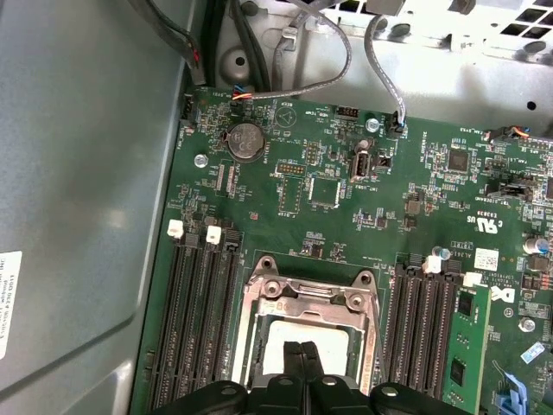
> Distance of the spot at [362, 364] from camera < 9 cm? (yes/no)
no
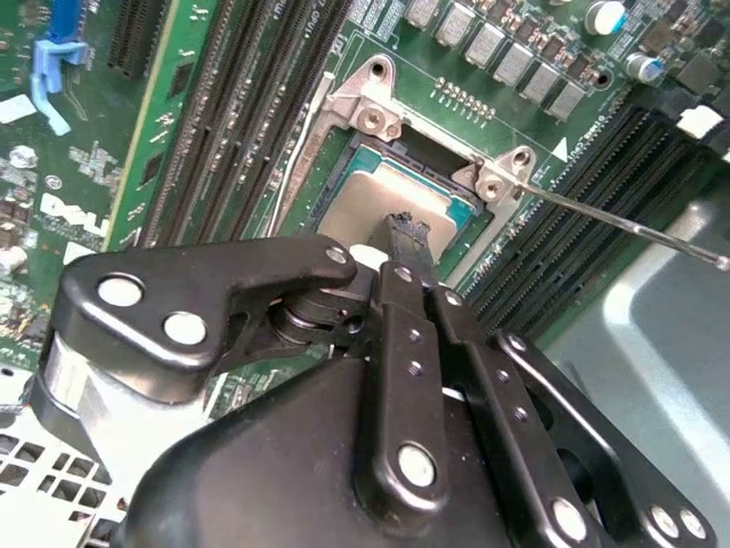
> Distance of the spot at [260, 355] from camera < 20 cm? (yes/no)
yes
